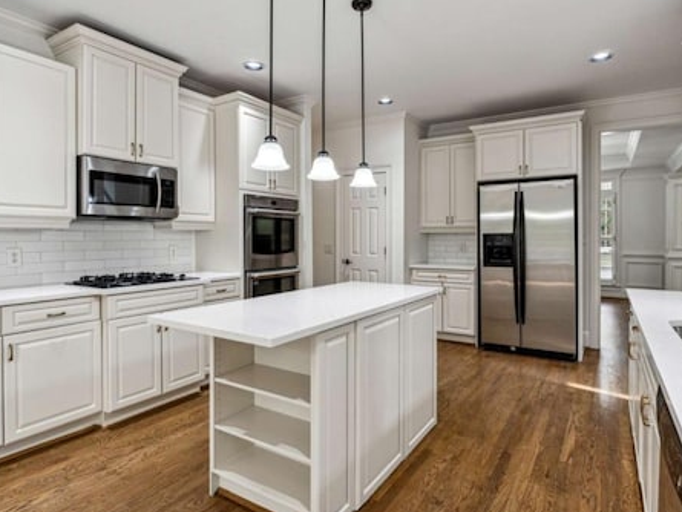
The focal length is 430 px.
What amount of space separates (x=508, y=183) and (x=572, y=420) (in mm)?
2492

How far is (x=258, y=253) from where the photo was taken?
3.86 m

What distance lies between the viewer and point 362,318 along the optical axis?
77.7 inches

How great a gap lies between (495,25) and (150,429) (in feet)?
11.5

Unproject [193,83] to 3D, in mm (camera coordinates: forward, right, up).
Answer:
(3919, -1359, 1586)

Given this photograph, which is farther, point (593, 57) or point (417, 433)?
point (593, 57)

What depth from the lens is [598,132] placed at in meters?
4.65

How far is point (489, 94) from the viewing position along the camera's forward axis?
438cm

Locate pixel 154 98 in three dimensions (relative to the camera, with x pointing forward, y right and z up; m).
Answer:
(3.19, -1.41, 1.18)

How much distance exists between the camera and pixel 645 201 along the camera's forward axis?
839 centimetres

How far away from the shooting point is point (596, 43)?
10.6 feet

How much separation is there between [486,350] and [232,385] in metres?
3.55

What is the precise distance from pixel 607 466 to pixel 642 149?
6128 millimetres

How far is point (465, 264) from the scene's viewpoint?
17.9 feet

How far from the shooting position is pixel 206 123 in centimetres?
376

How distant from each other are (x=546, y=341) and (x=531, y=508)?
275cm

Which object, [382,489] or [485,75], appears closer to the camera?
[382,489]

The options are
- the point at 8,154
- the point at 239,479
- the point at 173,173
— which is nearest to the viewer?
the point at 239,479

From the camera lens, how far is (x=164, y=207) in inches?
128

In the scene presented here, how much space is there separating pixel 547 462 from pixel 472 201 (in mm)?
3219

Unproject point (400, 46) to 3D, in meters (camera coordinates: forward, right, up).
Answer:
(3.28, 0.44, 1.58)

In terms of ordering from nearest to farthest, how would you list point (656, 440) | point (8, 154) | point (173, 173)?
point (656, 440)
point (8, 154)
point (173, 173)

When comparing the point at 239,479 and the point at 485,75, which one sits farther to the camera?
the point at 485,75
